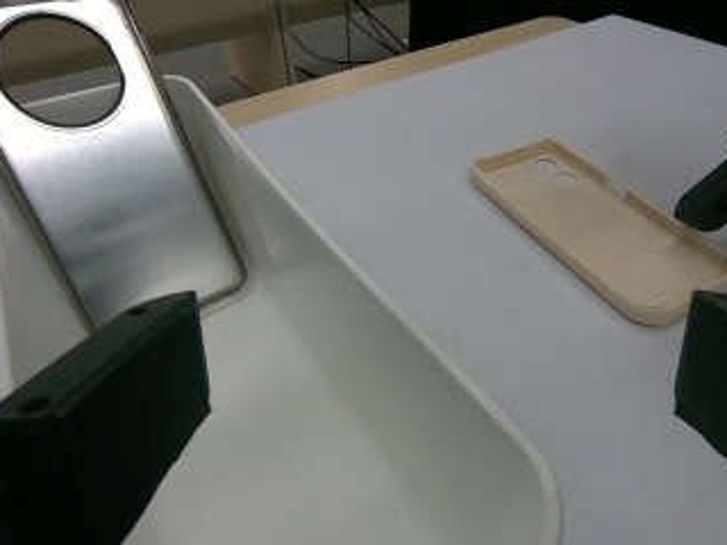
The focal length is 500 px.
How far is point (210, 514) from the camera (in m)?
0.186
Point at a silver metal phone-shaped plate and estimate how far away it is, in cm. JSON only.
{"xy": [112, 191], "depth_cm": 24.1}
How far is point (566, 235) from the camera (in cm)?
30.7
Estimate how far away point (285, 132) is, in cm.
40.7
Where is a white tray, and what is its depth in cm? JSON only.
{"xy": [353, 448], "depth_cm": 20.6}
